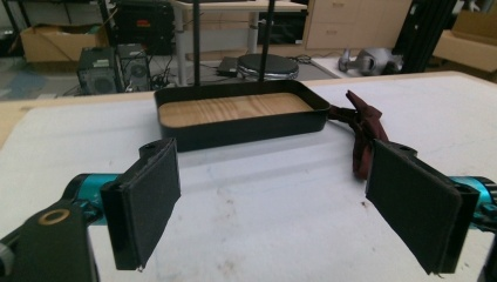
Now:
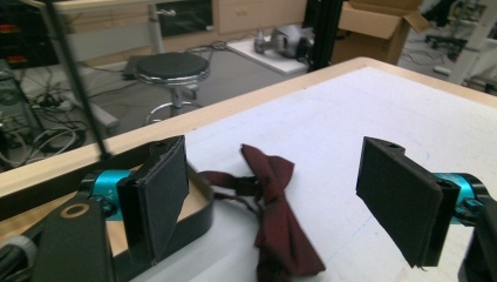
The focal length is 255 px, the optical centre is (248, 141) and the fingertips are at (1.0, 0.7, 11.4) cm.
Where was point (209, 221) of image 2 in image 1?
[320, 126]
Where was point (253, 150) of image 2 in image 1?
[356, 95]
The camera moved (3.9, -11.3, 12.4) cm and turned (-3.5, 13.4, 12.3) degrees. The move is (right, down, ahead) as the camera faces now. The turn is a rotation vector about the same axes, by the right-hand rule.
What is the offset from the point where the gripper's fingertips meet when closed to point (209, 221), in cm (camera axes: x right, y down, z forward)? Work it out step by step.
Match in image 1: (320, 126)
Lens distortion: small
Without the rotation = (320, 126) rotated by (3.5, -13.4, -12.3) degrees = (253, 103)
Parallax in y = 103 - 221 = -118 px
Pixels from centre = 103 - 141 = -38 px
Depth = (focal length * move down - pixels from centre * move ahead) / parallax = (255 * (-11.3) - (-38) * 12.4) / (-118) = (-2881.5 - (-471.2)) / (-118) = -2410.3 / (-118) = 20.4 cm
Right of the camera = (x - centre x) * depth / focal length = (209 - 248) * 20.4 / 255 = -3.1 cm
Down from the camera = (y - centre y) * depth / focal length = (221 - 141) * 20.4 / 255 = 6.4 cm
From the fingertips = (right, down, depth) - fingertips = (-3.1, 6.4, 20.4) - (1.0, 0.7, 11.4) = (-4.1, 5.7, 9.0) cm
If I closed now, would that point be between the fingertips? no
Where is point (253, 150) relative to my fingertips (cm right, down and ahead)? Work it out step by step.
Match in image 1: (356, 95)
Lens distortion: small
Without the rotation = (356, 95) rotated by (3.5, -13.4, -12.3) degrees = (279, 67)
Parallax in y = 67 - 150 = -83 px
Pixels from centre = 67 - 141 = -74 px
Depth = (focal length * move down - pixels from centre * move ahead) / parallax = (255 * (-11.3) - (-74) * 12.4) / (-83) = (-2881.5 - (-917.6)) / (-83) = -1963.9 / (-83) = 23.7 cm
Right of the camera = (x - centre x) * depth / focal length = (253 - 248) * 23.7 / 255 = 0.5 cm
Down from the camera = (y - centre y) * depth / focal length = (150 - 141) * 23.7 / 255 = 0.8 cm
From the fingertips = (right, down, depth) - fingertips = (0.5, 0.8, 23.7) - (1.0, 0.7, 11.4) = (-0.5, 0.1, 12.3) cm
If I closed now, would that point be between the fingertips? no
